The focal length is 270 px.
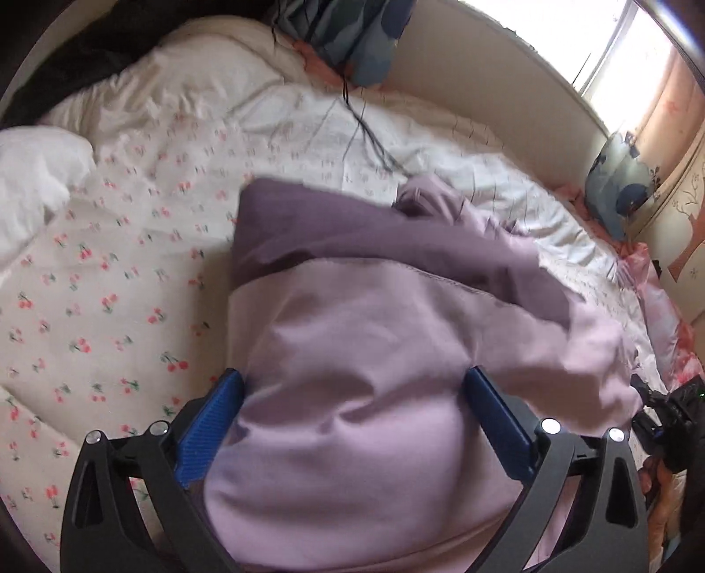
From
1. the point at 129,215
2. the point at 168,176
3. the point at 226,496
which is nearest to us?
the point at 226,496

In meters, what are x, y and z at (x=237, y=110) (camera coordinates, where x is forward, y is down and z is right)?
(0.320, -0.284, -0.177)

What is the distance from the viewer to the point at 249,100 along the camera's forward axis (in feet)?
1.11

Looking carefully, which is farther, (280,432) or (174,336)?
(174,336)

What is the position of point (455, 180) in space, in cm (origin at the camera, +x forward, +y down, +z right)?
(43.4, -20.5, 18.7)

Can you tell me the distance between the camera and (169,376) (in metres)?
0.13

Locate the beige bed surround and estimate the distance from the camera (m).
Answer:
(484, 88), 0.587 m

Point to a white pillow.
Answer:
(35,176)

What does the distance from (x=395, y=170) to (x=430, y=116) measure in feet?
1.16

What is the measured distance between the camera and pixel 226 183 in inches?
10.04

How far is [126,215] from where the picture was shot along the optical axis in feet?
0.59

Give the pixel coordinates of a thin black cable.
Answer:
(365, 128)

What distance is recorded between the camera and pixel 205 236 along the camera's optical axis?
0.667 feet

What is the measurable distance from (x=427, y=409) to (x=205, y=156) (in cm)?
34.0

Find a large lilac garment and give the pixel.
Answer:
(375, 331)

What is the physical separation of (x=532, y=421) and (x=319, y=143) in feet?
1.36

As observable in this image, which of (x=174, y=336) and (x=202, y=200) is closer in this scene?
(x=174, y=336)

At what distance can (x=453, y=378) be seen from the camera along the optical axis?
109 millimetres

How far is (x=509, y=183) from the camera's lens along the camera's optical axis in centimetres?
51.0

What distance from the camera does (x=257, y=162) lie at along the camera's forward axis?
29.2 cm

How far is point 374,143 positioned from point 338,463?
45.7 cm
